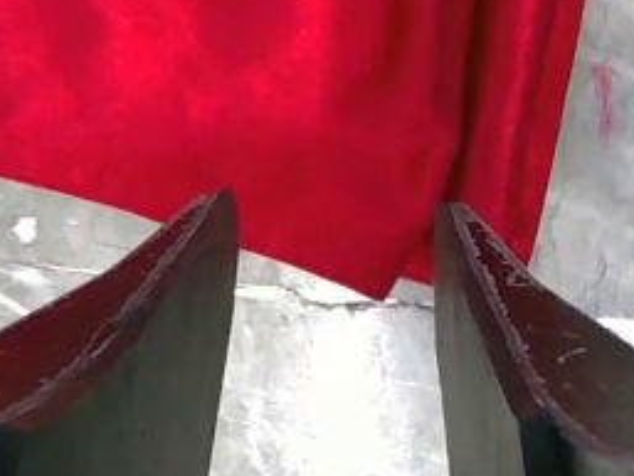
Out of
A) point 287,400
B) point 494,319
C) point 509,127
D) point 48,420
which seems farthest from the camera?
point 287,400

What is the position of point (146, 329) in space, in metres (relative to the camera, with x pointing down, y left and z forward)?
(0.009, 0.016, 0.096)

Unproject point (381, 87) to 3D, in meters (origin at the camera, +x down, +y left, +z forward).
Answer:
(-0.031, -0.013, 0.196)

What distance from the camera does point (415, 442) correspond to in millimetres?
218

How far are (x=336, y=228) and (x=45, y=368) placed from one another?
12.2cm

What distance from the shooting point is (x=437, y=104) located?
19.4 cm

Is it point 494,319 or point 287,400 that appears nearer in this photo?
point 494,319

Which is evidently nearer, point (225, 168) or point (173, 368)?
point (173, 368)

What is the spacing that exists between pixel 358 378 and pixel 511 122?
0.07 m

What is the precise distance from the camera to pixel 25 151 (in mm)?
218

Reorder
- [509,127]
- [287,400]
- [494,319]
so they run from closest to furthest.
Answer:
[494,319] < [509,127] < [287,400]

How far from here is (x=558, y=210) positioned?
19.9 cm

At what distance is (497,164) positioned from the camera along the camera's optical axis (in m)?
0.19

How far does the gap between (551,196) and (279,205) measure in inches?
2.24

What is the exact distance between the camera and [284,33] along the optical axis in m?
0.20

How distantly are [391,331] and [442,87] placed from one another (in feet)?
0.18

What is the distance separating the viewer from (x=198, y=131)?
0.21 metres

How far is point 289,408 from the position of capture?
22.2 cm

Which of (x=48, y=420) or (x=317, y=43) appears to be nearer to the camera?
(x=48, y=420)

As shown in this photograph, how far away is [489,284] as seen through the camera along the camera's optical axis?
0.11 meters

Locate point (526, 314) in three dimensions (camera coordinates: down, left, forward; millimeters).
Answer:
(8, -21, 98)

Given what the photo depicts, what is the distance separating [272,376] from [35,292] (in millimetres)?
58

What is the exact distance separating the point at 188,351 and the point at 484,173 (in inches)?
3.80
